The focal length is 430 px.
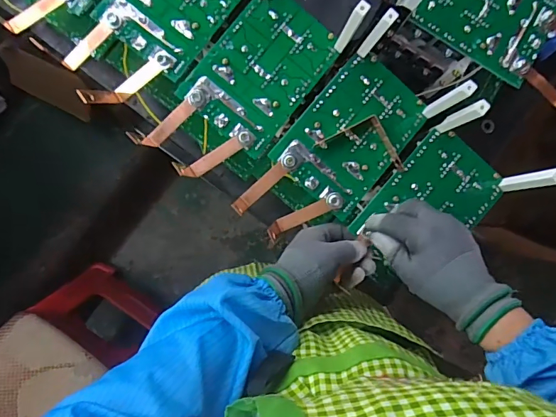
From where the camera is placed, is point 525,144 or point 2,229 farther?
point 2,229

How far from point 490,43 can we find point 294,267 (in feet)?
1.14

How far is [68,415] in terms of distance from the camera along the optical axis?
277mm

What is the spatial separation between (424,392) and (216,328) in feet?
0.63

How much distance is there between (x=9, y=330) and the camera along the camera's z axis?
777 millimetres

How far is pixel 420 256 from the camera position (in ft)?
1.35

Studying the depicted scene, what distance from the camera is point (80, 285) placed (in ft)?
3.33

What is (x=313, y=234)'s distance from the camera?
47.1 centimetres

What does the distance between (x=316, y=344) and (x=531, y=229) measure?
3.500 ft

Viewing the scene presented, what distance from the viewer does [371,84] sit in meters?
0.49

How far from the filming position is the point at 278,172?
1.567 feet

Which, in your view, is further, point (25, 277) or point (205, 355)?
point (25, 277)

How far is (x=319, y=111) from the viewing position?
482 mm

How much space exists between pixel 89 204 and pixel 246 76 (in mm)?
920

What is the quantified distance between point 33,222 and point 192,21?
120.0cm

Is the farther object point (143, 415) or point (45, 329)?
point (45, 329)

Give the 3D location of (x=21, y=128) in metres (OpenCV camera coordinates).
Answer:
(-0.743, -0.232, 1.256)

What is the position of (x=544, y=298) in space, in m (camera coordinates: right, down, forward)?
(0.868, 0.294, 1.396)

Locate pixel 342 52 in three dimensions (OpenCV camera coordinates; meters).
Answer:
(0.071, -0.171, 0.483)

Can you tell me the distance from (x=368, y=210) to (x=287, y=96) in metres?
0.16

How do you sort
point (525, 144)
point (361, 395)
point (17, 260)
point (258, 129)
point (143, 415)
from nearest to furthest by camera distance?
point (361, 395) → point (143, 415) → point (258, 129) → point (525, 144) → point (17, 260)

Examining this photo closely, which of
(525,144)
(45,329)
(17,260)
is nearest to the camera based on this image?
(45,329)

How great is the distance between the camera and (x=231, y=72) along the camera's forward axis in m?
0.48
